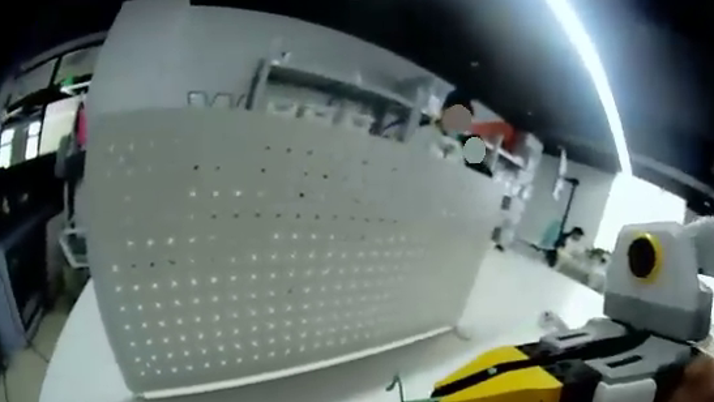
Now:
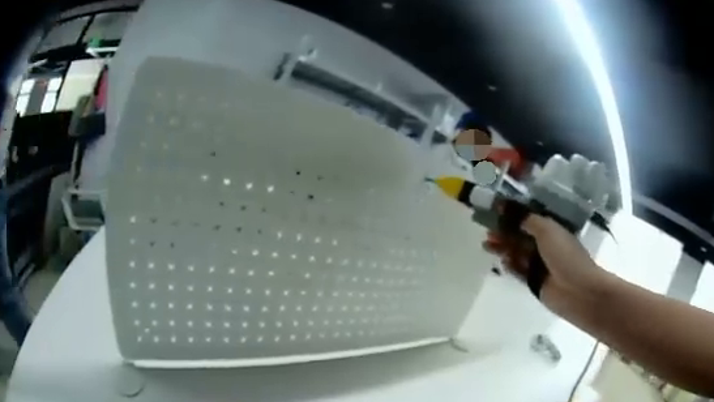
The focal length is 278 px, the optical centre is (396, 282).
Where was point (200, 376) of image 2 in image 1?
[206, 399]
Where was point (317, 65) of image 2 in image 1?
[293, 67]
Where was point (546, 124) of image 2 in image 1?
[533, 94]
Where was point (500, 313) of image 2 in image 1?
[506, 293]
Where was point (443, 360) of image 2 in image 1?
[447, 352]
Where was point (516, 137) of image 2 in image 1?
[504, 109]
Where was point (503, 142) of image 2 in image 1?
[492, 116]
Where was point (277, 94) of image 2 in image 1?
[228, 119]
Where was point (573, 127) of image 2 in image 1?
[562, 94]
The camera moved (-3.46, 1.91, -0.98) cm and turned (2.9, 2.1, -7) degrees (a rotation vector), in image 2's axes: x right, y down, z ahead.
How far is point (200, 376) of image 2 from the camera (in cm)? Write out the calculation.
In image 1: (206, 399)
Lens distortion: too large to triangulate
Depth by eye ≈ 29.6 cm
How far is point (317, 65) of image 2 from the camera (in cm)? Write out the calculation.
In image 1: (293, 67)
Lens distortion: too large to triangulate
Depth by eye ≈ 162.5 cm
